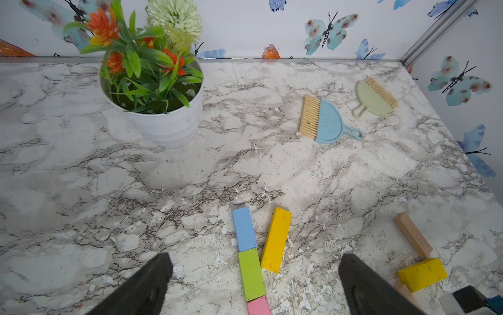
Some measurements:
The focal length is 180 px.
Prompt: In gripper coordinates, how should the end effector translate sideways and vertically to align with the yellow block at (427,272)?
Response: 309 millimeters right, then 220 millimeters down.

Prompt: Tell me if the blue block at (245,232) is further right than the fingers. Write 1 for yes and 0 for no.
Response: 0

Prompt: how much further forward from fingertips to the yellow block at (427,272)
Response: 133 millimeters.

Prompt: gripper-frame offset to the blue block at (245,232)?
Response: 13 millimeters left, then 132 millimeters down, then 138 millimeters forward.

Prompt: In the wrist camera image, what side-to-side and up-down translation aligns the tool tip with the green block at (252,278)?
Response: 2 millimeters left, then 169 millimeters down.

